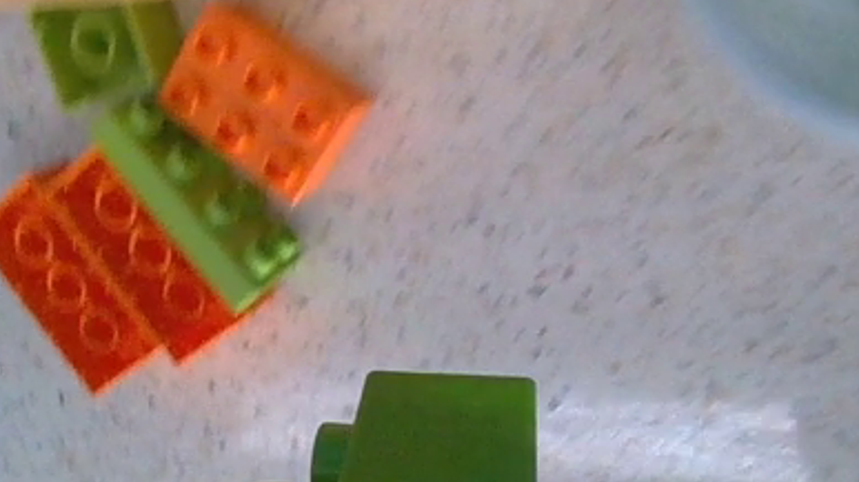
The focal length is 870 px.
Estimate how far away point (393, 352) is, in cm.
25.5
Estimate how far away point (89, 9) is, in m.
0.233
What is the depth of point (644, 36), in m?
0.214
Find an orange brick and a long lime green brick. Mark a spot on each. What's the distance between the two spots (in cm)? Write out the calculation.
Orange brick: pixel (183, 312), depth ≈ 24.7 cm
Long lime green brick: pixel (223, 223), depth ≈ 22.9 cm
Difference across the image ≈ 2.9 cm
Depth difference = 24.7 − 22.9 = 1.8 cm
Total distance = √(difference across the image² + depth difference²) = √(2.9² + 1.8²) = 3.4 cm
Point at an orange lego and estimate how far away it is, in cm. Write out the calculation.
Pixel: (247, 89)
Opposite edges: (185, 44), (337, 156)
Apparent size = √((337 − 185)² + (156 − 44)²) = 189 px
Physical size ≈ 4.9 cm
Depth = focal length × physical size / apparent size = 870 × 4.9 / 189 = 22.6 cm
